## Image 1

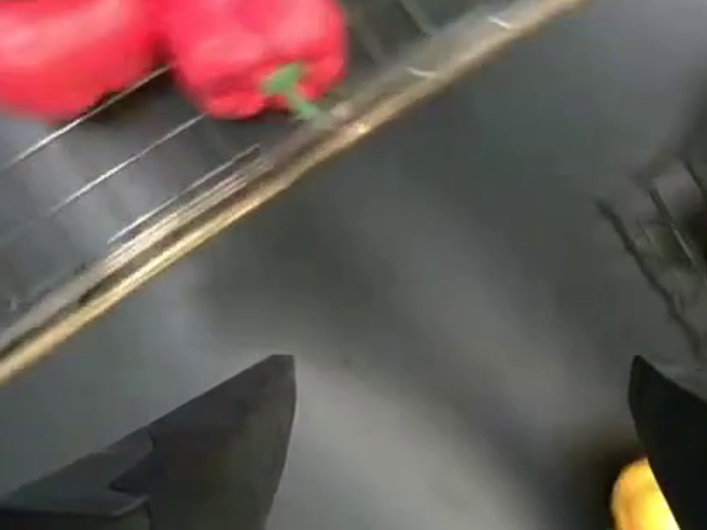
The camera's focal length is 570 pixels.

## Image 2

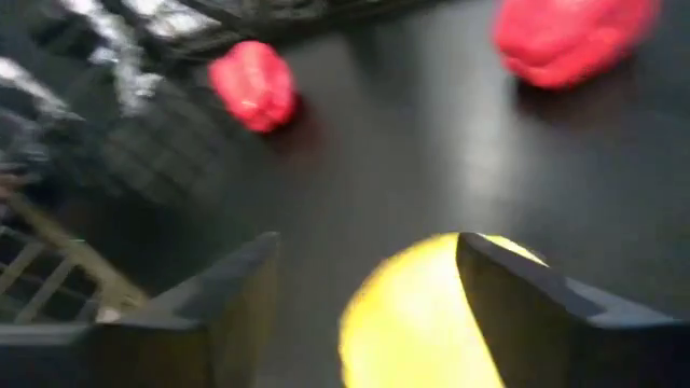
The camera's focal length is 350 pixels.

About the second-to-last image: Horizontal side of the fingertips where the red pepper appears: left
